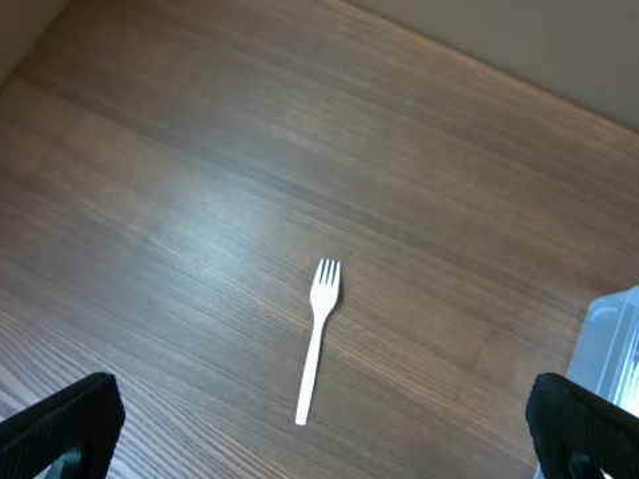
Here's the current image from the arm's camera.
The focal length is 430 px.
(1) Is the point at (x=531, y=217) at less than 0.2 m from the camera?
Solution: nope
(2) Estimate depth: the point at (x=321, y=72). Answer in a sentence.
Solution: The photo places the point at (x=321, y=72) at a depth of 0.524 m.
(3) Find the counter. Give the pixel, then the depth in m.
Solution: (x=502, y=200), 0.476 m
